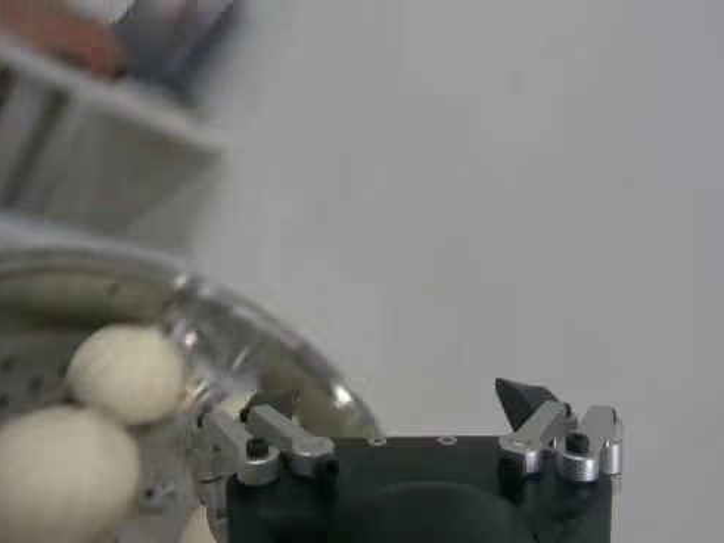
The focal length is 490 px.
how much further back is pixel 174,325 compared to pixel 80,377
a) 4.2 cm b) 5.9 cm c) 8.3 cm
c)
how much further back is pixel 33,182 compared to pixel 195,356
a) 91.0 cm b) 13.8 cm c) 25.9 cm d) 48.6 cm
a)
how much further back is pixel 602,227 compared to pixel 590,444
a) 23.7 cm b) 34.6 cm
b)
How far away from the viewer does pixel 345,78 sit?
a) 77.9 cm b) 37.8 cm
a)
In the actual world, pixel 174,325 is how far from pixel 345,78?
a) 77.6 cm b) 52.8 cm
b)
